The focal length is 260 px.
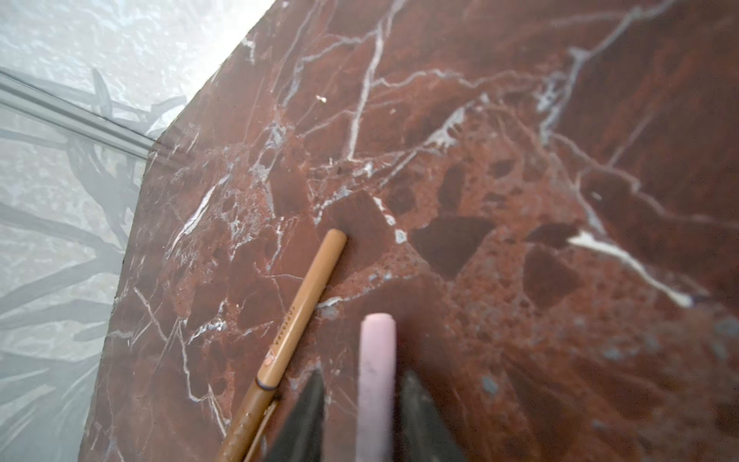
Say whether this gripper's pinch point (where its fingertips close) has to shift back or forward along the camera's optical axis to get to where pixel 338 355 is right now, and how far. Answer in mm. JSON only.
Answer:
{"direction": "forward", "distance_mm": 25}

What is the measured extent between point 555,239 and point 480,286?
0.026 meters

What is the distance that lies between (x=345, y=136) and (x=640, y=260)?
0.130 metres

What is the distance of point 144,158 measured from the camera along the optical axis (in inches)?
18.60

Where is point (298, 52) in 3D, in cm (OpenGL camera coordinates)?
(-4.9, 13.5, -20.8)

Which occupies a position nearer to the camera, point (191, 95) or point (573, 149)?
point (573, 149)

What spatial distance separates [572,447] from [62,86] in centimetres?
61.8

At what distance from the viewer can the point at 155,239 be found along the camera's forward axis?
31.4 centimetres

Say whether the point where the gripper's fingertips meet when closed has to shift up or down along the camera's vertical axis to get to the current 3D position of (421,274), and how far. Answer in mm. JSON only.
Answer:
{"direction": "up", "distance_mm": 35}

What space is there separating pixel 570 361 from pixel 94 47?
532 millimetres

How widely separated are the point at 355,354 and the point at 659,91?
0.130 metres

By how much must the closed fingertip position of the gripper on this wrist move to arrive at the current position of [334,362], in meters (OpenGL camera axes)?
(-0.011, -0.005, -0.026)

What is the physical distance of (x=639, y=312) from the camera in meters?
0.067

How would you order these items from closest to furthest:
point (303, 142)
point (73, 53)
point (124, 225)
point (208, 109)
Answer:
point (303, 142)
point (208, 109)
point (73, 53)
point (124, 225)

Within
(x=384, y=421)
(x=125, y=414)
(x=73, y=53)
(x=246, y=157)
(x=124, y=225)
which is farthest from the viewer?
(x=124, y=225)

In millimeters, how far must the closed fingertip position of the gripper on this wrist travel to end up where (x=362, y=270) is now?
44

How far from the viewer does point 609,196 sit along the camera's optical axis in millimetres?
76

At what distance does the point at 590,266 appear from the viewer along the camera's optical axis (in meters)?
0.075

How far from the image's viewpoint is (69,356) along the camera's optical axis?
357mm

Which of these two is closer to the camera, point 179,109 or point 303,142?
point 303,142

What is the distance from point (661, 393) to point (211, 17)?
17.43 inches

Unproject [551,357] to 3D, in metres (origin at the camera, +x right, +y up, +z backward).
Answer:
(0.056, -0.034, -0.075)

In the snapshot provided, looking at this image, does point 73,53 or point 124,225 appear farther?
point 124,225

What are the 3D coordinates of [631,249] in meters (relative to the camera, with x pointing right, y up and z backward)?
(0.074, -0.004, -0.071)

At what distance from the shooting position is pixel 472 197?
9.9 cm

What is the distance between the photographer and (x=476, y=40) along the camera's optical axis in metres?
0.114

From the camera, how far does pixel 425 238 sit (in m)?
0.107
